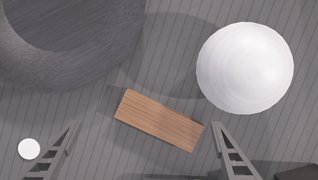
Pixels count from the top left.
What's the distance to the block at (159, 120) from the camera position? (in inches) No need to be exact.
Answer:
8 inches
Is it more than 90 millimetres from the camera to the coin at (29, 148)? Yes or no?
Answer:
yes
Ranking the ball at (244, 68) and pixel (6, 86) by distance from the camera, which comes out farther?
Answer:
pixel (6, 86)
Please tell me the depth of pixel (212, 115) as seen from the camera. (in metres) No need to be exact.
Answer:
0.22 metres
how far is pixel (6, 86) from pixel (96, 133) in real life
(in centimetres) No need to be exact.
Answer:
9 centimetres
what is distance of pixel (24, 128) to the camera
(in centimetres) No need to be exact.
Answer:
22 centimetres
